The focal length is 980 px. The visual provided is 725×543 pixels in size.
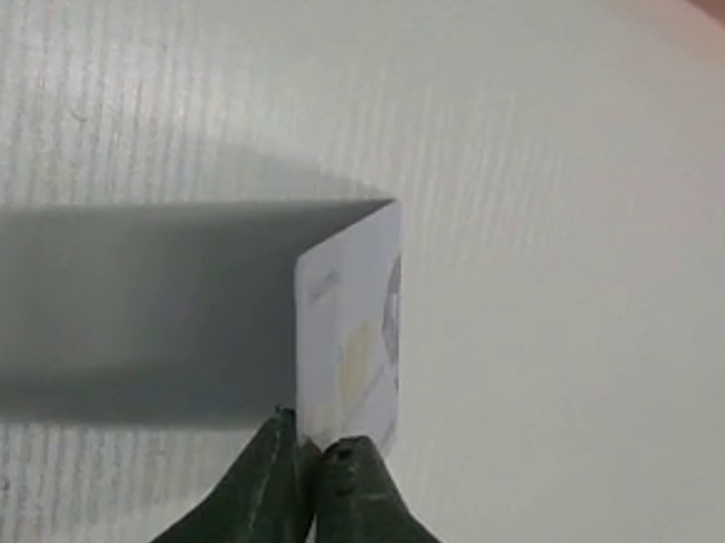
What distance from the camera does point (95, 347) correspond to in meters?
0.163

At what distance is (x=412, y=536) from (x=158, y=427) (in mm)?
86

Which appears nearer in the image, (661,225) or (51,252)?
(51,252)

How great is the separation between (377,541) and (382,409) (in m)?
0.106

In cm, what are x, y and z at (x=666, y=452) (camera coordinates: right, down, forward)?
(10.2, 6.1, 32.3)

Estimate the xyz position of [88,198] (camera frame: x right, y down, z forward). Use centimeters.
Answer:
(-4.4, -1.2, 15.7)

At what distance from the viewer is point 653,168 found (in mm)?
284

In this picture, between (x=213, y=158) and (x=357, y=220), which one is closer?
(x=213, y=158)

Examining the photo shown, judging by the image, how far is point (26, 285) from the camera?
0.152m

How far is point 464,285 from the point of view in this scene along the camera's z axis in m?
0.230

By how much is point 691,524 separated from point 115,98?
0.908 feet

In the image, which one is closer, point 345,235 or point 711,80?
point 345,235

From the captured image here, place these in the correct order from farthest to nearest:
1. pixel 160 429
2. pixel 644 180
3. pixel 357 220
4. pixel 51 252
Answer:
pixel 644 180 > pixel 357 220 > pixel 160 429 > pixel 51 252

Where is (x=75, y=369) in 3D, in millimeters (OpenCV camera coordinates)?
(-47, 16, 160)

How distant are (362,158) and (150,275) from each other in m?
0.054

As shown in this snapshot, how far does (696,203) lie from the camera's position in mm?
308

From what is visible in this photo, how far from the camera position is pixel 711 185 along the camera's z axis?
313mm

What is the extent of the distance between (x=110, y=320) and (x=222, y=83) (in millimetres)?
45

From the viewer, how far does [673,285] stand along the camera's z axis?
306 mm

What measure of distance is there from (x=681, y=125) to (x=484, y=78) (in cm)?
9.6

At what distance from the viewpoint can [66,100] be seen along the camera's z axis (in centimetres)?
15.2

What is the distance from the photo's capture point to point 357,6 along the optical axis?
0.630 feet

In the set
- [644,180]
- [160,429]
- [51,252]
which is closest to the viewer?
[51,252]
